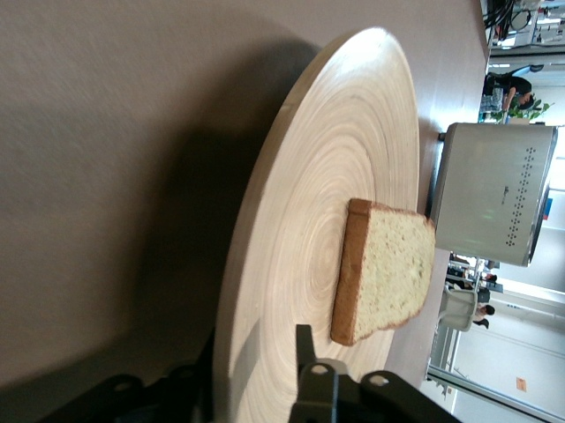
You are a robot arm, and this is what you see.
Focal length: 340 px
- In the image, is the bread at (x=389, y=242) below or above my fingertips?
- Above
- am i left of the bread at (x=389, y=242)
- Yes
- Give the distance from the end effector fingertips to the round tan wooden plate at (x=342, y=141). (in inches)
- 5.3in
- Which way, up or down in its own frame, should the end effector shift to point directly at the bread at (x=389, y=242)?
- Up
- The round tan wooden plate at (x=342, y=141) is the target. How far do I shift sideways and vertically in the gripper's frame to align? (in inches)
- 1.9in to the right; 4.1in up
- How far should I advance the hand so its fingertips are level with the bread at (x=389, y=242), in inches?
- 4.9in
